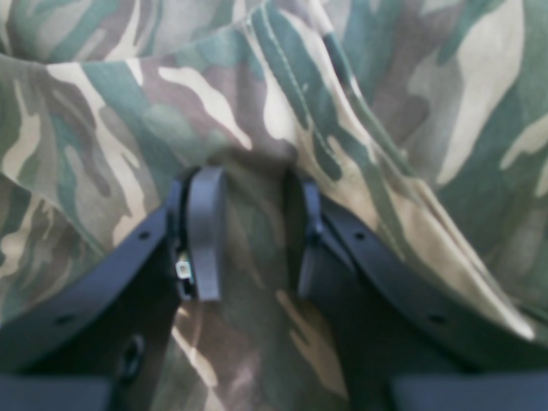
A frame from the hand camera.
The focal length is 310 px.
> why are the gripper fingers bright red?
they aren't red, they're dark grey or black
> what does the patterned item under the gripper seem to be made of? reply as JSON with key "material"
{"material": "fabric"}
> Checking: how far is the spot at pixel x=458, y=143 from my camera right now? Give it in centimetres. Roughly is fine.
10
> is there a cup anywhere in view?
no, no cup in view
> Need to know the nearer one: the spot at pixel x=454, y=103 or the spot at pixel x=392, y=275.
spot at pixel x=392, y=275
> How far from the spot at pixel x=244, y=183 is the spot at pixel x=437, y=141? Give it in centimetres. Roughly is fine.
6
